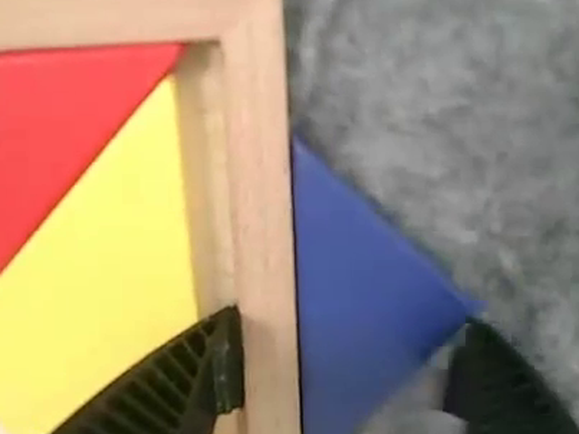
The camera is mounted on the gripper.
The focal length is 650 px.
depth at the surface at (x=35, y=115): 10 cm
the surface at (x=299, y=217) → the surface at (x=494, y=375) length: 4 cm
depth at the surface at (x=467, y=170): 12 cm
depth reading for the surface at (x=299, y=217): 12 cm
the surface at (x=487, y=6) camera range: 11 cm
